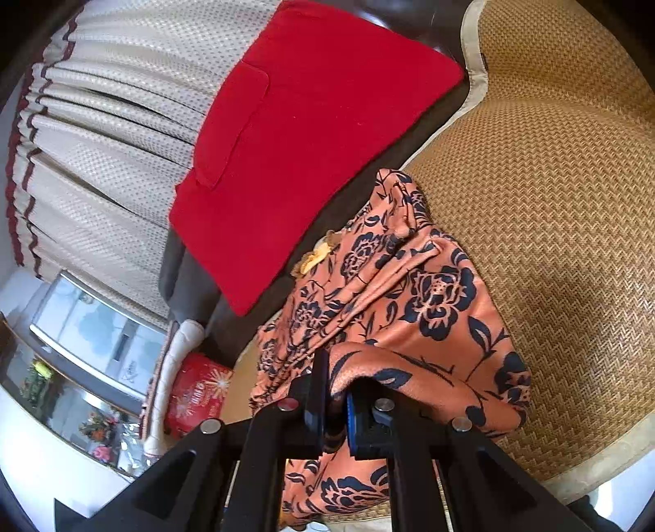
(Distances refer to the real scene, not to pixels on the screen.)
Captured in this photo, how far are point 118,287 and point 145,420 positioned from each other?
1.11 m

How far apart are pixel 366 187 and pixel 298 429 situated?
0.49 m

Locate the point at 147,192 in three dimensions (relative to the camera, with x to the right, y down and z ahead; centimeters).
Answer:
(-88.5, -45.3, 92.0)

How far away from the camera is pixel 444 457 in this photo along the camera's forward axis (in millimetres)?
58

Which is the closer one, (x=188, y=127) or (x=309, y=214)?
(x=309, y=214)

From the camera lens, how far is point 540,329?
11.9 centimetres

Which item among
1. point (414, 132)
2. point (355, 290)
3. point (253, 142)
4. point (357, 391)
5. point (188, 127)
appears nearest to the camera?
point (357, 391)

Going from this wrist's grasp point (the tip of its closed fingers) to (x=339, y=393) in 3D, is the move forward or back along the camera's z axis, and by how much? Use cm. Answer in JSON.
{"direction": "back", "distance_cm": 4.2}

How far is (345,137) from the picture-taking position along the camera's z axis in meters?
0.46

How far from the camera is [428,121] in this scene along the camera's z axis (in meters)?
0.38

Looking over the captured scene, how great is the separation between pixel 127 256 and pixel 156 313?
46.8 cm

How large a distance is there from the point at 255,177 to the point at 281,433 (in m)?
0.64

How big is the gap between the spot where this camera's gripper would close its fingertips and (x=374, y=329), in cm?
12.2

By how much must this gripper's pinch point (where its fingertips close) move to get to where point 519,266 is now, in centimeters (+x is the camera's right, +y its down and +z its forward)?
(14.0, -5.1, 2.1)

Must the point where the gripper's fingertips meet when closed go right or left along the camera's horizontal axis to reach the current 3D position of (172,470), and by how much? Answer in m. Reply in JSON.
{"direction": "left", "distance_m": 0.044}

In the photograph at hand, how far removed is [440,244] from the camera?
0.705 feet

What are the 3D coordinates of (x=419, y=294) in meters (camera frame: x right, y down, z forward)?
(0.078, 0.008, 0.215)

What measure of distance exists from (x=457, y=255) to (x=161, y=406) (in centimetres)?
94.2

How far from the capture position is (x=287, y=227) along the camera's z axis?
598 mm

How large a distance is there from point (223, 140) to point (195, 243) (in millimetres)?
381

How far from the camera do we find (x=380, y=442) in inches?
2.53

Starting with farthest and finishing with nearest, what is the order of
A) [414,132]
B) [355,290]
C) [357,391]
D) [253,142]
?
[253,142] > [414,132] > [355,290] > [357,391]

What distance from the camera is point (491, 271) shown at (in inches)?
6.80

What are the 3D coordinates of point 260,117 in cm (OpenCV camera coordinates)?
(-17.9, -42.5, 51.7)

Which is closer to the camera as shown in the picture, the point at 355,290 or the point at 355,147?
the point at 355,290

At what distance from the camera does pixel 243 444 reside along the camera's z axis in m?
0.06

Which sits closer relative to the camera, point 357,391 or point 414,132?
point 357,391
